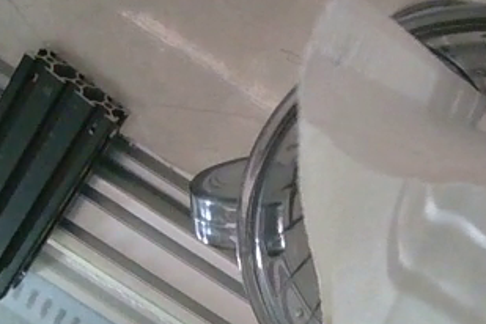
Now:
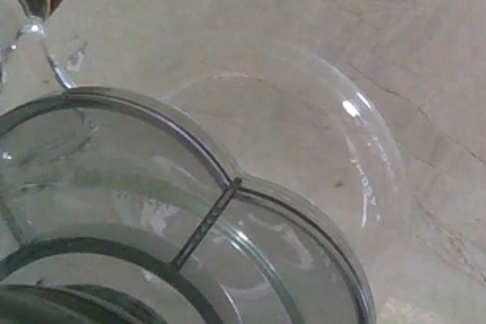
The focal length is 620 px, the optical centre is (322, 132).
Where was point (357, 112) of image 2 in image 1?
out of view
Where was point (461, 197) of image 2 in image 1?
out of view
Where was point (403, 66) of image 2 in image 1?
out of view
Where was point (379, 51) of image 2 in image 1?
out of view
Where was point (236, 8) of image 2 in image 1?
out of view
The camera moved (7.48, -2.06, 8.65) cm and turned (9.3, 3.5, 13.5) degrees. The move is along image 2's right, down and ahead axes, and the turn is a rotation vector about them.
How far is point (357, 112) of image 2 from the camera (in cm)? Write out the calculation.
In image 1: out of view, so can't triangulate
Depth by eye ≈ 20.8 cm
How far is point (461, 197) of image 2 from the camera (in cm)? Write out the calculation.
In image 1: out of view, so can't triangulate
Depth by eye ≈ 21.1 cm
